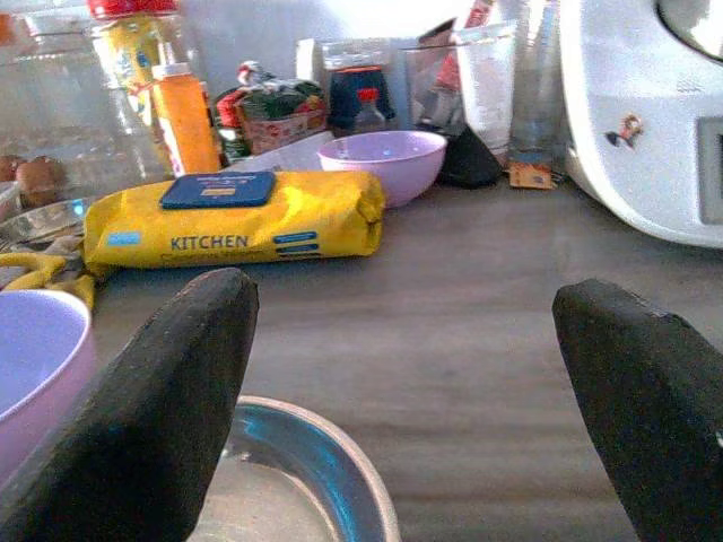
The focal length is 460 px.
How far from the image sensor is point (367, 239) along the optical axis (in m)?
0.369

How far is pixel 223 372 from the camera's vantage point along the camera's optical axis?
8.0 centimetres

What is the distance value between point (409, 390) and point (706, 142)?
0.935ft

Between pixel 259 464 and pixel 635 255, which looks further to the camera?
pixel 635 255

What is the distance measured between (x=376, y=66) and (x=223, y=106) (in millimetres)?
200

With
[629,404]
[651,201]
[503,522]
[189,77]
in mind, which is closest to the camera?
[629,404]

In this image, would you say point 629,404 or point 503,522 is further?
point 503,522

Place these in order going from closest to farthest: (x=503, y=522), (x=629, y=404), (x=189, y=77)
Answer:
(x=629, y=404) < (x=503, y=522) < (x=189, y=77)

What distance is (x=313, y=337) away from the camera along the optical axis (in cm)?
30.3

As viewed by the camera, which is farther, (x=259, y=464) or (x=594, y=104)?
(x=594, y=104)

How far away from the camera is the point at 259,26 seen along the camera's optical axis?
633mm

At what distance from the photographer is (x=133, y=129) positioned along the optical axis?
0.649 m

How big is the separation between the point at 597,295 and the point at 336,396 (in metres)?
0.184

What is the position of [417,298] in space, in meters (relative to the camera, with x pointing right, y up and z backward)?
(0.040, -0.023, -0.332)

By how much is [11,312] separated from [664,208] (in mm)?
425

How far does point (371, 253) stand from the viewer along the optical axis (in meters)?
0.370

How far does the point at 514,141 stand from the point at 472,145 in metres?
0.076

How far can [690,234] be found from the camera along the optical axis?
32.3 cm

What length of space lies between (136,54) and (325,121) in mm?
268

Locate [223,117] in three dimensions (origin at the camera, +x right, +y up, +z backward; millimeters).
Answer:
(-164, 176, -540)

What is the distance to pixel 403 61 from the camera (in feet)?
1.909

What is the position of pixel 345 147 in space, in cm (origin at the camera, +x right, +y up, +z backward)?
(-2.0, 14.2, -54.3)

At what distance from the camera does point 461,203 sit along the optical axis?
19.22 inches
